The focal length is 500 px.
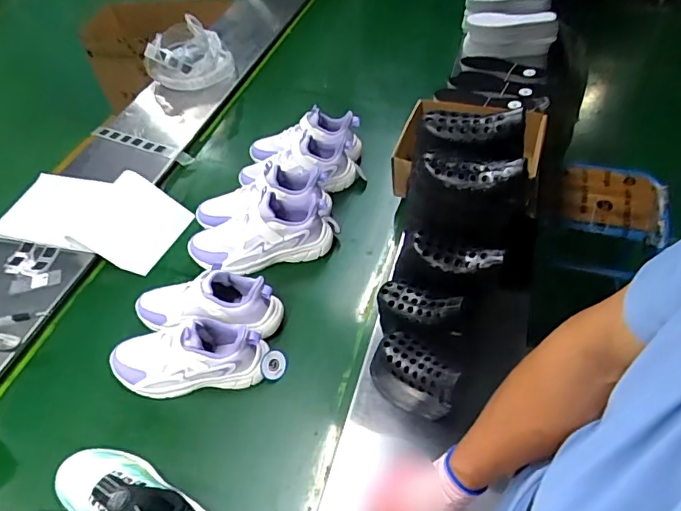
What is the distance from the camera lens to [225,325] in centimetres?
79.5

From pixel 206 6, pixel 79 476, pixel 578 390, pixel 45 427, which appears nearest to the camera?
pixel 578 390

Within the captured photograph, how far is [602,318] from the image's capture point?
0.414 metres

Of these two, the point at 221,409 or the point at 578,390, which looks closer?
the point at 578,390

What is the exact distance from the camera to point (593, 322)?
0.419 meters

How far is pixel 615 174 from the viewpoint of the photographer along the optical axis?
4.041 feet

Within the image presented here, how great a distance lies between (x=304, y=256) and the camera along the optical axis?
961 millimetres

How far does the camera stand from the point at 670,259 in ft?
1.177

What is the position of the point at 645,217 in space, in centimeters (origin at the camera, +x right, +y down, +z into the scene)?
(68.2, -8.5, 112.8)

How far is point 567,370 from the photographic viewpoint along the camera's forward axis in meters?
0.429

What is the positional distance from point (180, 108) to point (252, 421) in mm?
961

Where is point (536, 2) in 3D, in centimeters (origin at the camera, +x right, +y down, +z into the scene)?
(53.0, -68.5, 136.4)

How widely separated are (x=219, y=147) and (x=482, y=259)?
81.1cm

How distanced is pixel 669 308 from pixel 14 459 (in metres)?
0.848

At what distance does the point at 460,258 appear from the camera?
26.89 inches

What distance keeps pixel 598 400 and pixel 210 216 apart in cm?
77.5

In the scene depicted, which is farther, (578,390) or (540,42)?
(540,42)

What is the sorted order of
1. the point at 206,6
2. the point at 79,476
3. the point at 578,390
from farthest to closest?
the point at 206,6, the point at 79,476, the point at 578,390

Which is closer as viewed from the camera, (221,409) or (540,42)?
(221,409)

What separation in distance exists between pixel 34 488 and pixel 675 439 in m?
0.798

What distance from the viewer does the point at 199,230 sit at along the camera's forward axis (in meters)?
1.009

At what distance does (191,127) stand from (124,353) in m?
0.832

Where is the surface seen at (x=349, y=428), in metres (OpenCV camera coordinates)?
(0.012, 0.246, 0.715)
